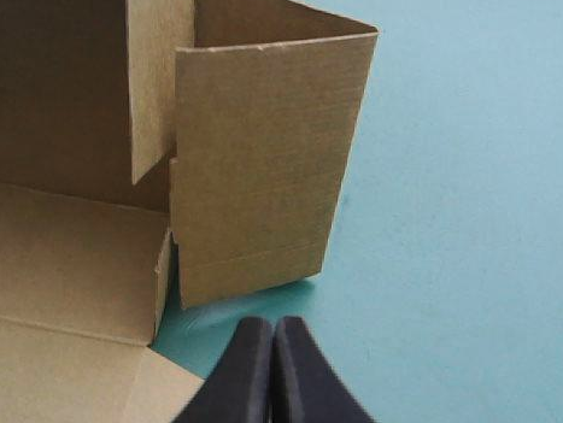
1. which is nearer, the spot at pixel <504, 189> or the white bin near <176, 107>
No white bin visible
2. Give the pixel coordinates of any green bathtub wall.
Not in the image
3. What is the depth value of the side wall near <253, 147>, in cm? Roughly is fine.
Approx. 31 cm
